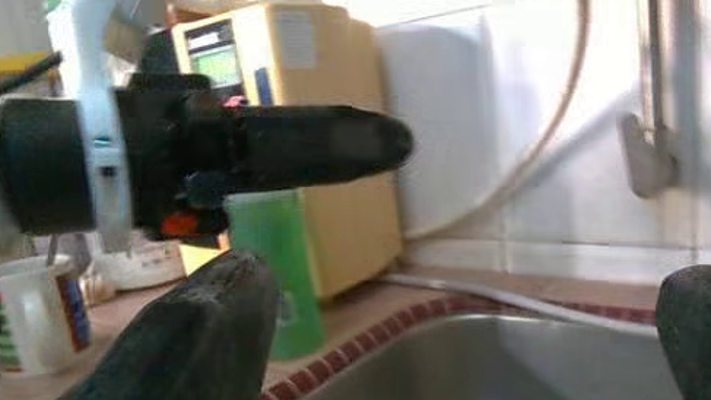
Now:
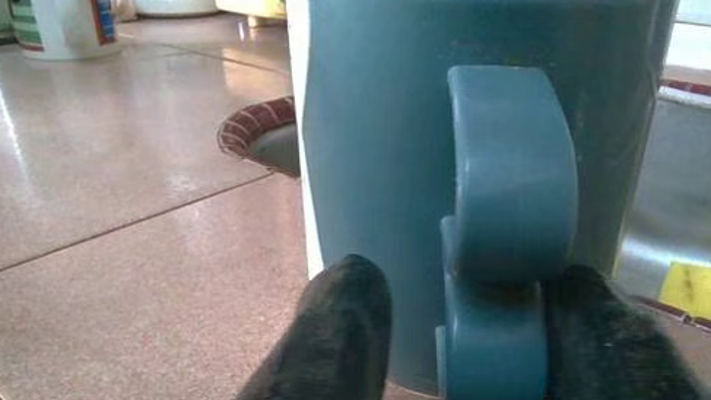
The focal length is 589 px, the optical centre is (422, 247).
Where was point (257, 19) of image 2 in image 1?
hidden
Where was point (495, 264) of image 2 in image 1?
out of view
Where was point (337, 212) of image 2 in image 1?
out of view
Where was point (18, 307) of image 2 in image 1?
out of view
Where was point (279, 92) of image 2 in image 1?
hidden
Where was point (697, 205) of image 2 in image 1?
out of view
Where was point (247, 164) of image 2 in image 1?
out of view
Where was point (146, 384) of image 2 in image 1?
out of view
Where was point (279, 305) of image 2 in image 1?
out of view
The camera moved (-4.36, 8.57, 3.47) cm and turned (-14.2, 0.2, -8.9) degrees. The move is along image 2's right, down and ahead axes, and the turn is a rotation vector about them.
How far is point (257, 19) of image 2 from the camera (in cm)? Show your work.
In image 1: hidden, so can't triangulate
Depth by eye ≈ 63.4 cm
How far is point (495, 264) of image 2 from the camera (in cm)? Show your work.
In image 1: out of view, so can't triangulate
Depth by eye ≈ 8.2 cm
